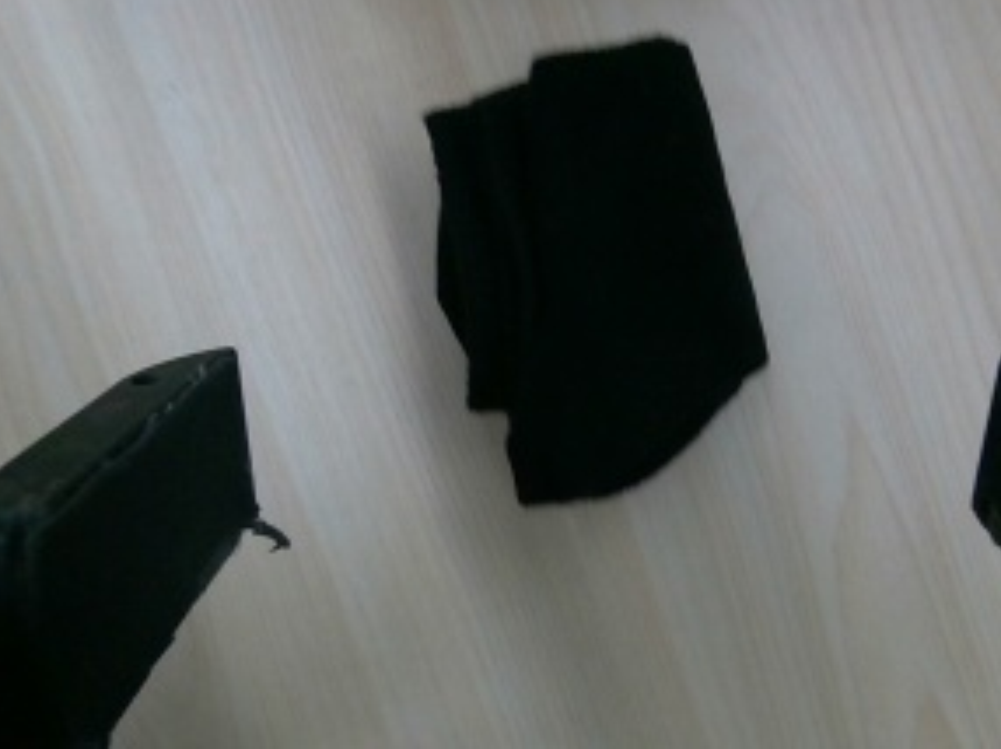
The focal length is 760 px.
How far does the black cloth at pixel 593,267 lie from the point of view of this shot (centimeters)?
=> Approx. 19.1 cm
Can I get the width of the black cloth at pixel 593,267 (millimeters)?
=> Approx. 80 mm
